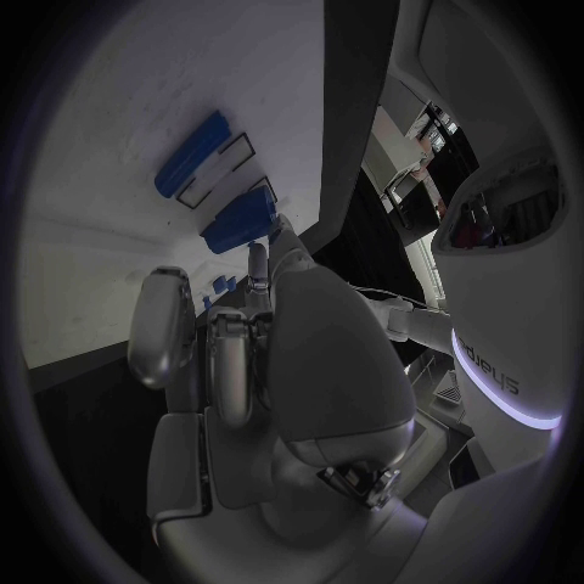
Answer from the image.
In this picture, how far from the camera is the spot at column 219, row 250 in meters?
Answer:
0.13 m
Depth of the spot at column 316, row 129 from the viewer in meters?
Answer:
0.11 m
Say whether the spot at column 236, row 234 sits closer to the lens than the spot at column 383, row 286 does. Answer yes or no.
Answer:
yes
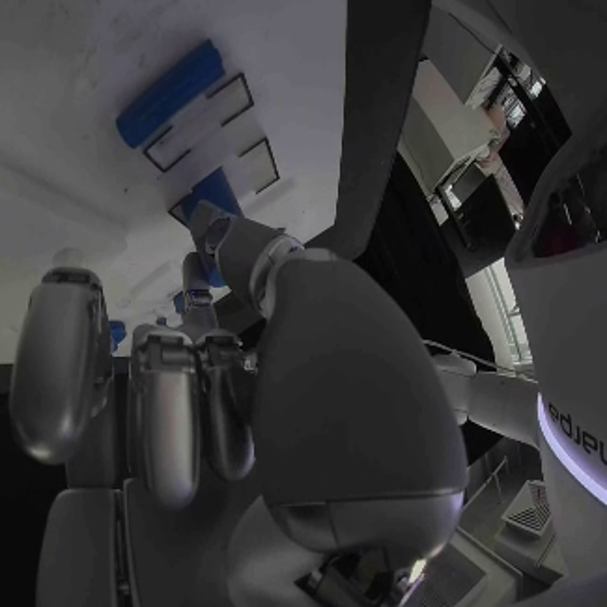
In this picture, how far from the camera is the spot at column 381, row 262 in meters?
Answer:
1.35 m
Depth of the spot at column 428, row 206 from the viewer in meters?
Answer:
1.35 m
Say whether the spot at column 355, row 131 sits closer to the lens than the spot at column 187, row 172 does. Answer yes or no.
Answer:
no
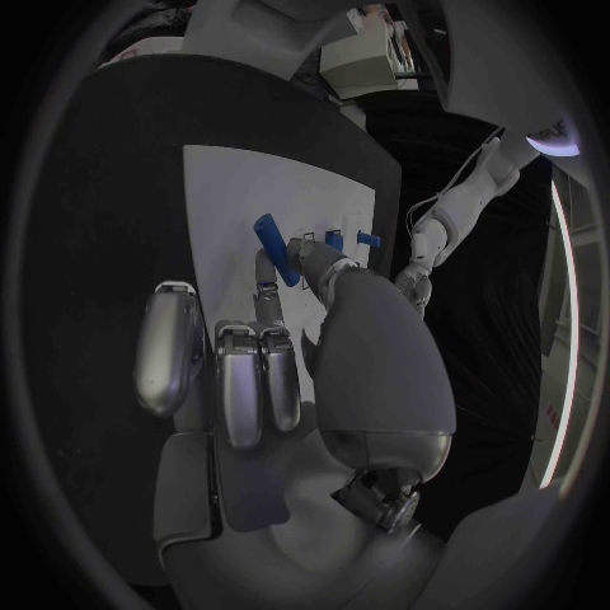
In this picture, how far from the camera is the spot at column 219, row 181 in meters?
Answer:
0.11 m
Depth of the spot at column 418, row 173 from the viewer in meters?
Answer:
0.91 m
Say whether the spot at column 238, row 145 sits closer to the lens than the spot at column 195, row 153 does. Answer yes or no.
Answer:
no
